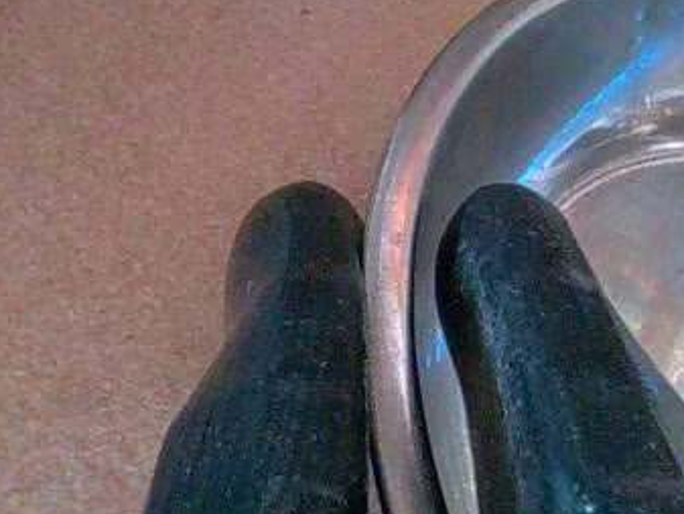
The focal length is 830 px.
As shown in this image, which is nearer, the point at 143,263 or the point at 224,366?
the point at 224,366

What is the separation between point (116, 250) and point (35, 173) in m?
0.02

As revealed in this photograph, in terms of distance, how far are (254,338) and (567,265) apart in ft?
0.10

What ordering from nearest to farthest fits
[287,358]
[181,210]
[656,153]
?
[287,358], [181,210], [656,153]

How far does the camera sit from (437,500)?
7.6 centimetres

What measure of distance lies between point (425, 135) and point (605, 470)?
0.181 ft

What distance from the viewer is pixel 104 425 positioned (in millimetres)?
110

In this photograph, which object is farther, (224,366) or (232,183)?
(232,183)

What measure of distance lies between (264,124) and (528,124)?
1.82 inches

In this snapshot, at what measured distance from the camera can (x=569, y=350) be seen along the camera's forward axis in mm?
69

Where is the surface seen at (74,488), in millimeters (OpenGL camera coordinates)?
(-33, -28, -105)

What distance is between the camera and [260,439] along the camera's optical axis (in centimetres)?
6.2

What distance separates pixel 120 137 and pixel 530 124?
0.229ft

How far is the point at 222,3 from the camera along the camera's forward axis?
0.16 metres

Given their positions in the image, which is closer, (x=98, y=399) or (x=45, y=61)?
(x=98, y=399)

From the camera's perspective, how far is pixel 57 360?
0.373 ft

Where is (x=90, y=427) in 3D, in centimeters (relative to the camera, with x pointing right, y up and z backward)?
(-3.3, -2.2, -10.9)

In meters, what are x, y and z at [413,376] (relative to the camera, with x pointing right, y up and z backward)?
(0.007, -0.012, -0.083)

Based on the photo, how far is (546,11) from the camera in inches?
4.90

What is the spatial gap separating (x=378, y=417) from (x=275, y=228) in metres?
0.02

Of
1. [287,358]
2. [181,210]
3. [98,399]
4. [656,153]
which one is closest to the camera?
[287,358]

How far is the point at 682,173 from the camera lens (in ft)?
0.51

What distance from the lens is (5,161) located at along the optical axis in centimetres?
13.1
